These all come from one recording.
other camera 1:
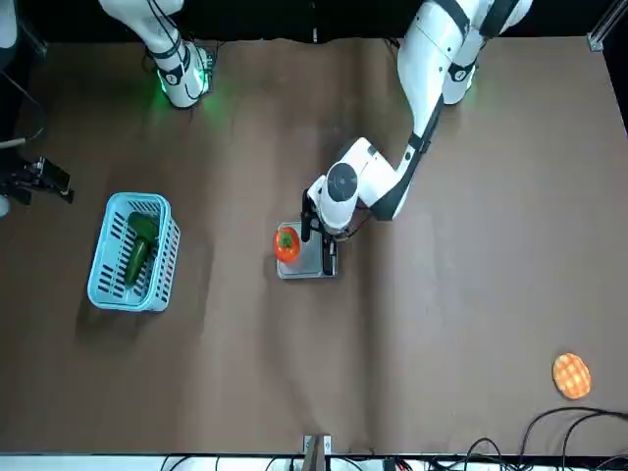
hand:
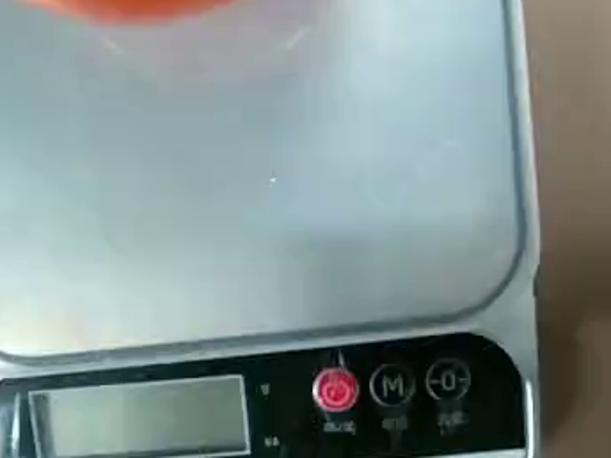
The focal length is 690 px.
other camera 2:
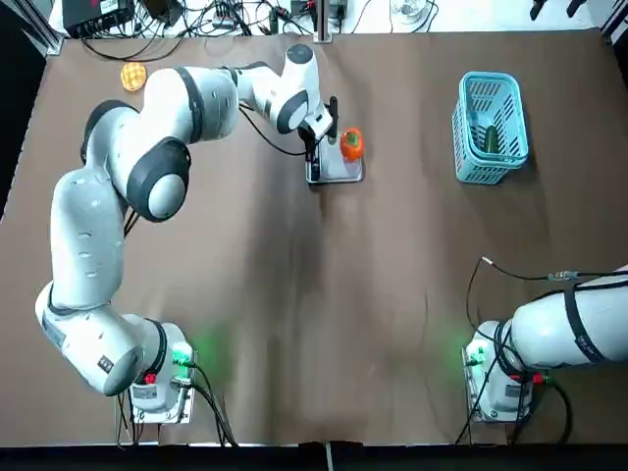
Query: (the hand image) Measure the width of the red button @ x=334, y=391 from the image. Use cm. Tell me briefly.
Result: 1.2 cm wide.
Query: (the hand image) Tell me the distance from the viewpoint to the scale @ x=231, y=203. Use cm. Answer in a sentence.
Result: It's 15.8 cm away.
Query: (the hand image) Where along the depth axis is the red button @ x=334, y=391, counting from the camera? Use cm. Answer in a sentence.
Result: I'd say 17.9 cm.
